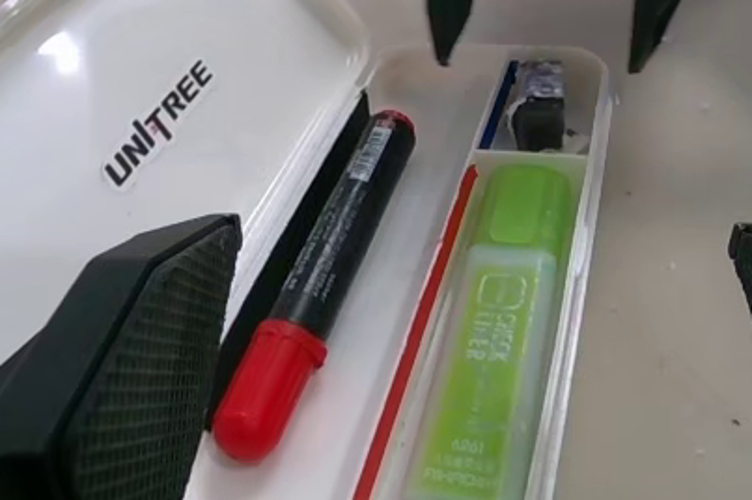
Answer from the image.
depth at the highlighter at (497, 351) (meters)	0.18
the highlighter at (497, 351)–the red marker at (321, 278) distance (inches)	2
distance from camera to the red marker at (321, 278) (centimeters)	20
